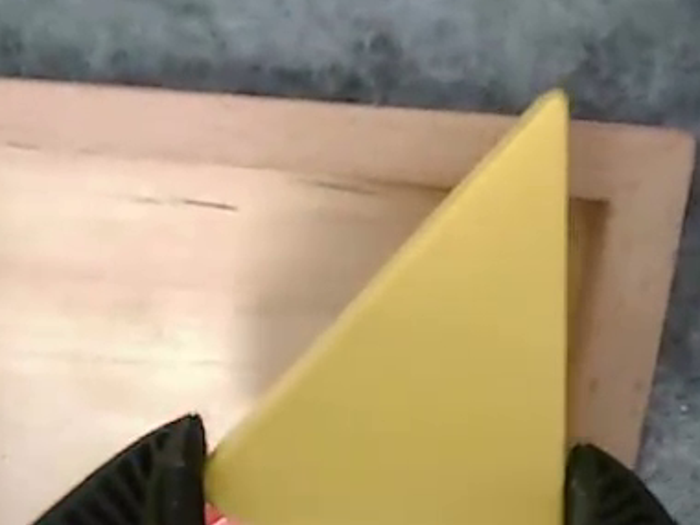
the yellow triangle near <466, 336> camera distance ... 4in
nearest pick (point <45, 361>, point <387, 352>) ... point <387, 352>
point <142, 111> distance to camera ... 5in
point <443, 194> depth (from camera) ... 5in
